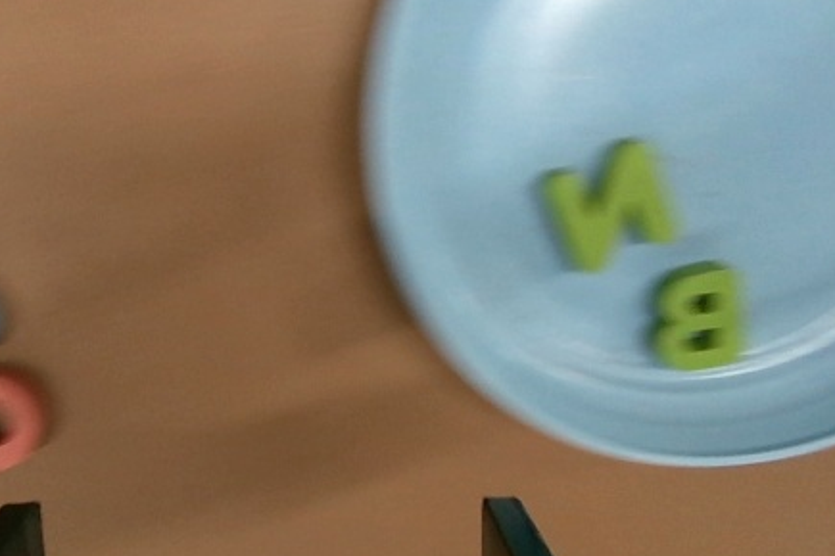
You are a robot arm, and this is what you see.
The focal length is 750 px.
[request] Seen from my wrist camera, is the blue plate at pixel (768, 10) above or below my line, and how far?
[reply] Up by 11.8 cm.
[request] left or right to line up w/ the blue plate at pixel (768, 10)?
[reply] Right.
